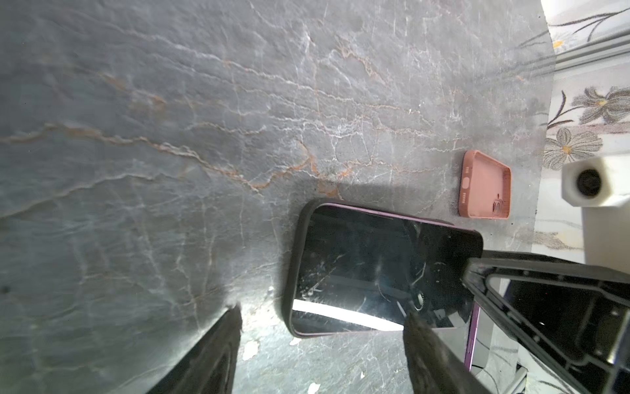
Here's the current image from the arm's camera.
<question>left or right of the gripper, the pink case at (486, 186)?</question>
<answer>right</answer>
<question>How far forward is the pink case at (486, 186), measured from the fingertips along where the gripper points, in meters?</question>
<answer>0.204 meters</answer>
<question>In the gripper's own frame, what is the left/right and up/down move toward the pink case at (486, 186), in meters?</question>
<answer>0.222 meters to the right, 0.034 meters down</answer>
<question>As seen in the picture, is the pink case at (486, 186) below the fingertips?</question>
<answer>no</answer>
